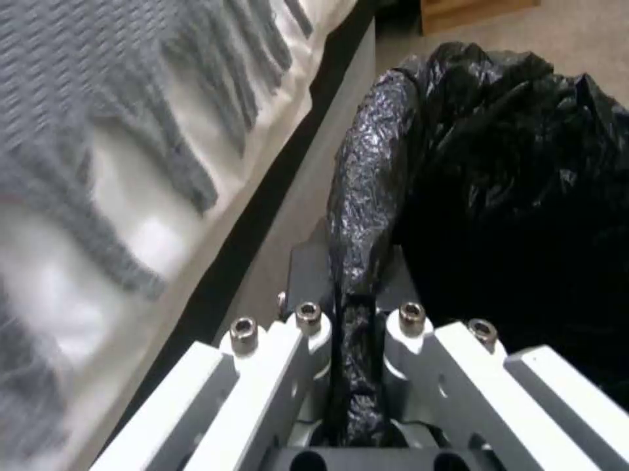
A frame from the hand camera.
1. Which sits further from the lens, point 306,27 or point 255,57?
point 306,27
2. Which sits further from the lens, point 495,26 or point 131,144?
point 495,26
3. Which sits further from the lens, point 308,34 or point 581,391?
point 308,34
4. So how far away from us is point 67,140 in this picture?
~18.1 cm
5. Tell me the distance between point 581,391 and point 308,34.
~41.1 cm
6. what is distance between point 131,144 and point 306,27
~27.0 cm
